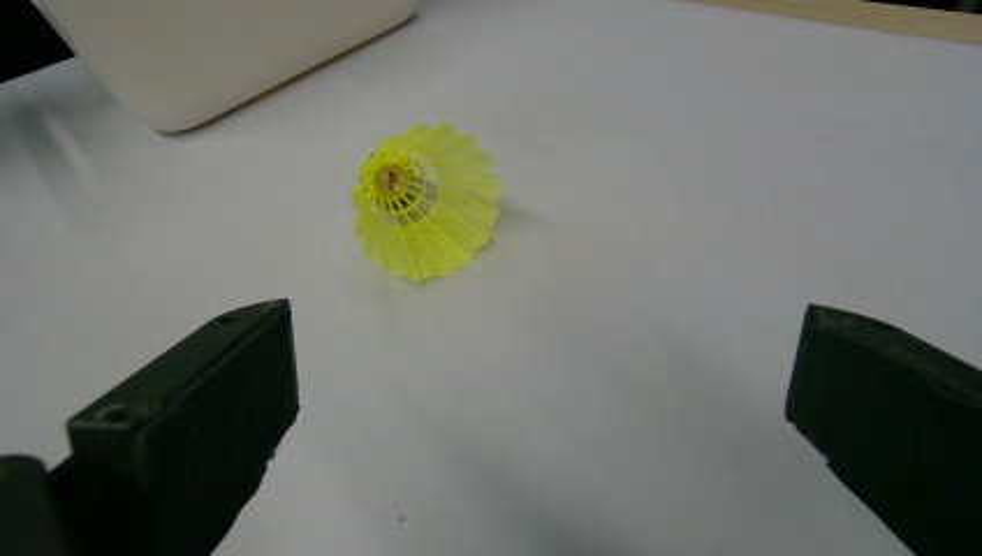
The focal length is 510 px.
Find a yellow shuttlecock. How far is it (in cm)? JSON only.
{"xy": [424, 195], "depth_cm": 24.2}
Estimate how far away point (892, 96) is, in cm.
25.2
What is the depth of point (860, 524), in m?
0.13
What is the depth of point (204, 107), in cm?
34.8
